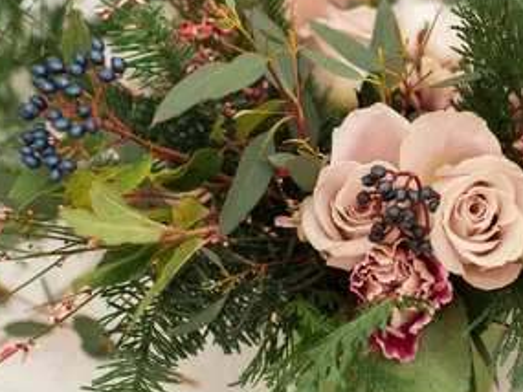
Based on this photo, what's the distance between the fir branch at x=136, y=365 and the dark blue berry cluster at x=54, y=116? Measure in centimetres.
about 15.8 cm

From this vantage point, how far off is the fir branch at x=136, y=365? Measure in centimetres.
about 83.1 cm

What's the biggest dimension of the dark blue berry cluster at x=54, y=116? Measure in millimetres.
about 72 mm

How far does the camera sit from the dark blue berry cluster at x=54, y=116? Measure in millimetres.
about 750 mm

